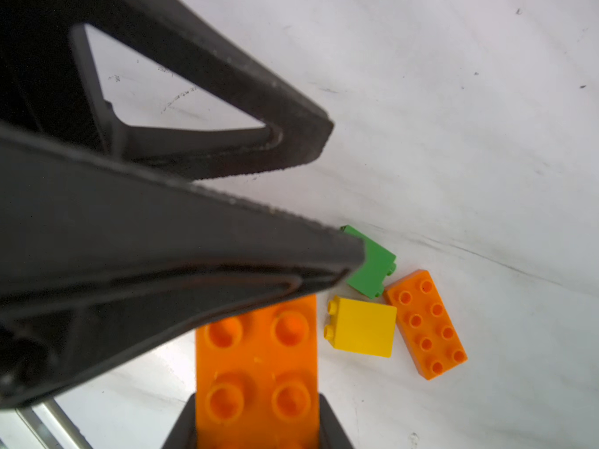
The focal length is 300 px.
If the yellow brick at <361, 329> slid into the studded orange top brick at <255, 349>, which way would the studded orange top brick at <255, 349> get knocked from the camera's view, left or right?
Left

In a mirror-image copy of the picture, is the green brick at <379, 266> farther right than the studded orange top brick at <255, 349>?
No

